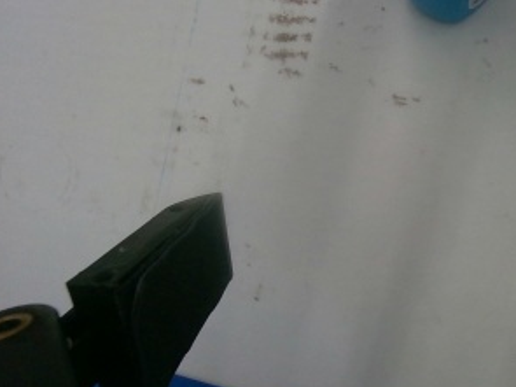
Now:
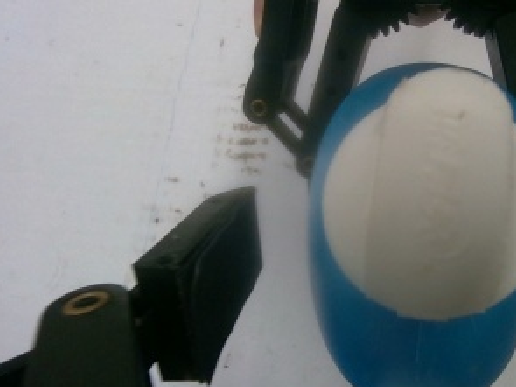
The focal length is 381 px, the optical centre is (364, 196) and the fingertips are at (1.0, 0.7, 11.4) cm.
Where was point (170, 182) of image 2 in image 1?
[194, 85]
